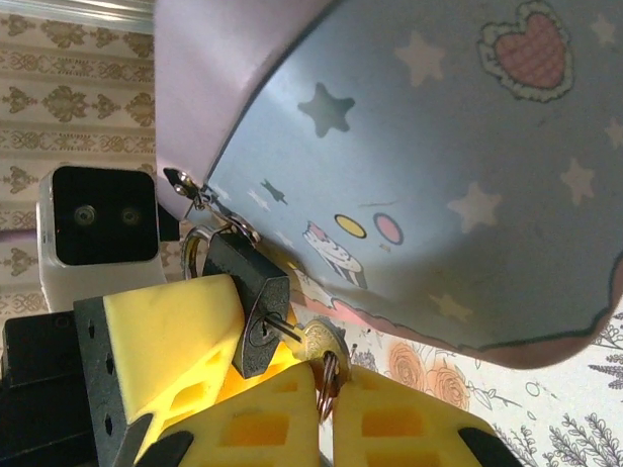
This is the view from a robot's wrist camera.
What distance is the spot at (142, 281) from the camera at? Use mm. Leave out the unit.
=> 180
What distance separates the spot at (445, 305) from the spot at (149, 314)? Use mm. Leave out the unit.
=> 75
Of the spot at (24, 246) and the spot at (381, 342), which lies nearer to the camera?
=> spot at (381, 342)
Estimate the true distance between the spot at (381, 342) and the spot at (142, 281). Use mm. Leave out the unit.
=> 169
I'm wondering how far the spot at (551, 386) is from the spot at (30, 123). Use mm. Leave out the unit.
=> 840
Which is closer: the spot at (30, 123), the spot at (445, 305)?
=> spot at (445, 305)
